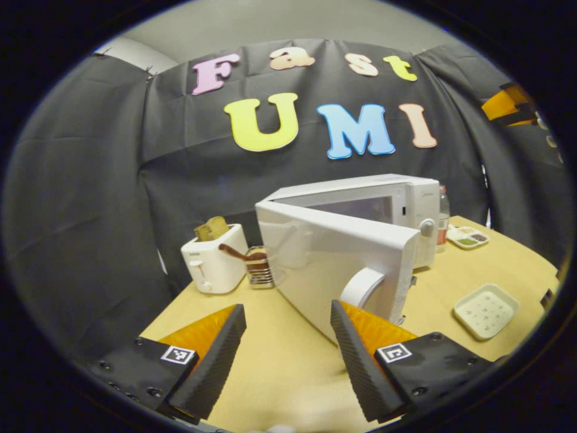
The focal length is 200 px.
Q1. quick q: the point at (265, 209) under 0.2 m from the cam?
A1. no

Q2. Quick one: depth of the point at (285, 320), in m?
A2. 0.391 m from the camera.

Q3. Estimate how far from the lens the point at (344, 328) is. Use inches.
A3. Close to 3.9 in.

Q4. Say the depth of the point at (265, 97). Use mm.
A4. 807 mm.

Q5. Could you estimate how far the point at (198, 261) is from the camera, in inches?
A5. Its depth is about 19.5 in.

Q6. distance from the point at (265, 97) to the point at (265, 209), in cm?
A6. It's about 79.9 cm.

